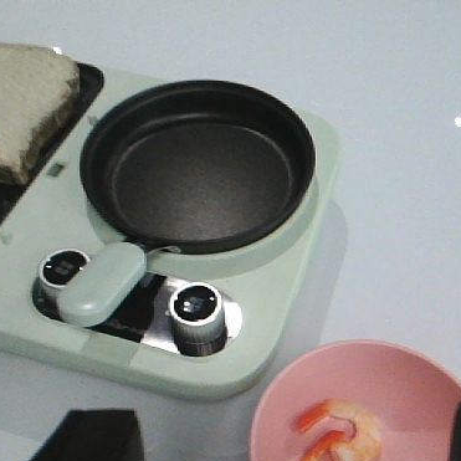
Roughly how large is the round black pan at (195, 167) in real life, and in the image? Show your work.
Physical size ≈ 16.2 cm
Edges: (81, 167), (313, 167)
Size in pixels = 313 - 81 = 232 px
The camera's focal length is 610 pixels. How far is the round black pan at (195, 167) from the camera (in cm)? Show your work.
Depth = focal length · physical size / size in pixels = 610 · 16.2 / 232 = 42.6 cm
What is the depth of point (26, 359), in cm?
42.3
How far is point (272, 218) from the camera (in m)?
0.405
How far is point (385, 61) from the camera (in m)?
0.637
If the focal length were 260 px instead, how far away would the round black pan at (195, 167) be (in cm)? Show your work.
Depth = focal length · physical size / size in pixels = 260 · 16.2 / 232 = 18.2 cm
